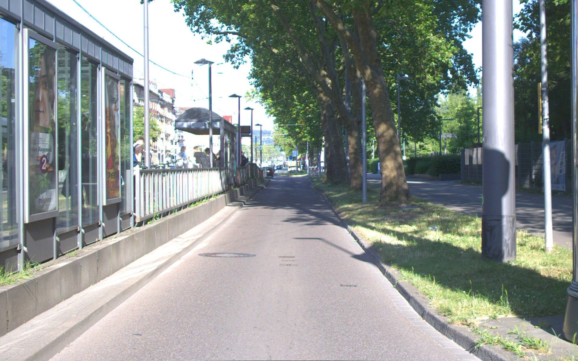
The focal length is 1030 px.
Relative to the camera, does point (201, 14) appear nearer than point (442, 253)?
No

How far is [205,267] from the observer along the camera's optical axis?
16.0 m

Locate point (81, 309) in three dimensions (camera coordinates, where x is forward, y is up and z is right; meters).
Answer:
(10.17, -1.30, -2.03)

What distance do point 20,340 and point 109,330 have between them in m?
1.43

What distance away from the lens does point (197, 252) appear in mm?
18748

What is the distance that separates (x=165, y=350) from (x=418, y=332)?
259 centimetres

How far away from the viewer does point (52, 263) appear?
1098cm

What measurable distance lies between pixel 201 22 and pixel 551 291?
1860 inches

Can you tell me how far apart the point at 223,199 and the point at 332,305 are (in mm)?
18944

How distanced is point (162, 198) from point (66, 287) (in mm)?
8187

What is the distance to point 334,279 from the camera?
14.6 metres

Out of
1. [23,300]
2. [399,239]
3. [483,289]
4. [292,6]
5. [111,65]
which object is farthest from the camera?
[292,6]

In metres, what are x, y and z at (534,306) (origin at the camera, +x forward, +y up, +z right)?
(10.66, -1.33, 2.56)

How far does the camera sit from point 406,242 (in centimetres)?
2023

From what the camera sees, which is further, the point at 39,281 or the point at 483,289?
the point at 483,289

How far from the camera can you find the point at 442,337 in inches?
384

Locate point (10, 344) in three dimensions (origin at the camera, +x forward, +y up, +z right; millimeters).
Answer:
(8169, -1320, -2194)

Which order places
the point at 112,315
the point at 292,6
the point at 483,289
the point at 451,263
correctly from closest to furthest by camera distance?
the point at 112,315 < the point at 483,289 < the point at 451,263 < the point at 292,6

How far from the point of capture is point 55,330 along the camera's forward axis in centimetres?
892

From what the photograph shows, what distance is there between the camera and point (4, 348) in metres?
7.96

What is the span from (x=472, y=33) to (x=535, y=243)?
4333cm

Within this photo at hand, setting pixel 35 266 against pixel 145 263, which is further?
pixel 145 263

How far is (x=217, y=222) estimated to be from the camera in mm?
26446
